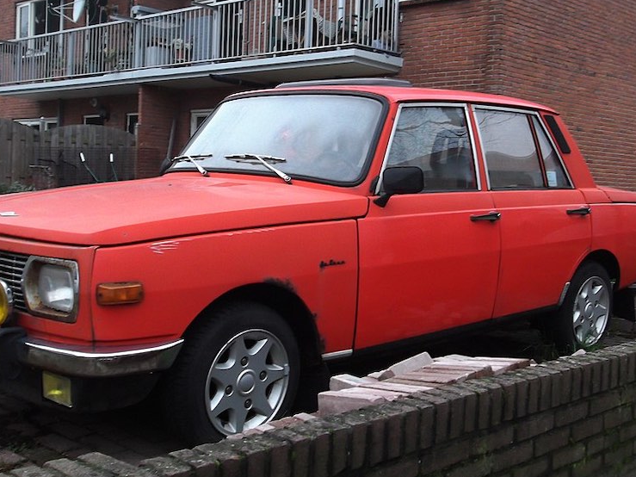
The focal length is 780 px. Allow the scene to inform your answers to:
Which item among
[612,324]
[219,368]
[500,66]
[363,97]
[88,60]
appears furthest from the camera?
[88,60]

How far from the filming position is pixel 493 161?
16.5 feet

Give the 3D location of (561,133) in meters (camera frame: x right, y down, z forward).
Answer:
(1.76, -0.76, 5.72)

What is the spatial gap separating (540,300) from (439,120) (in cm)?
139

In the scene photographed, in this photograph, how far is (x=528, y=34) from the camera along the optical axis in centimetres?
1258

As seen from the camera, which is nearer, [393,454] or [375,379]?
[393,454]

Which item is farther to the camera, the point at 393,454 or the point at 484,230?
the point at 484,230

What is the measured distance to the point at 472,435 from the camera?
9.70 feet

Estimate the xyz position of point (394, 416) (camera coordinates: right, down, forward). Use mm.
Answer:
(255, 595, 2663)

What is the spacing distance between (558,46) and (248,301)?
36.6ft

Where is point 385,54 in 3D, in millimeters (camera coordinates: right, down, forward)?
(1111, -3008, 12804)

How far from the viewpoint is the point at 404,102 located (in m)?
4.50

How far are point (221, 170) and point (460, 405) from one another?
2.19 m

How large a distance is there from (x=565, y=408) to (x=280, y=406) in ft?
4.06

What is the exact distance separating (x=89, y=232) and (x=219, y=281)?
0.59 meters

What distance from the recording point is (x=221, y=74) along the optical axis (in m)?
14.4

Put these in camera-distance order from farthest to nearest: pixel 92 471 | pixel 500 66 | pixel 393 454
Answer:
pixel 500 66 > pixel 393 454 > pixel 92 471

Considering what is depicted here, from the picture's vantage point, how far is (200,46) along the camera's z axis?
48.8ft

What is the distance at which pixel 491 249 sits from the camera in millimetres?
4738

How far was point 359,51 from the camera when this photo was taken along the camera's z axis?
12.1 m

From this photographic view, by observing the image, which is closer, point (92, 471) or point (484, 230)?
point (92, 471)

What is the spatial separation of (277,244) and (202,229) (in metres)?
0.41

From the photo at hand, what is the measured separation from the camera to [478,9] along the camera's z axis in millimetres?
12222
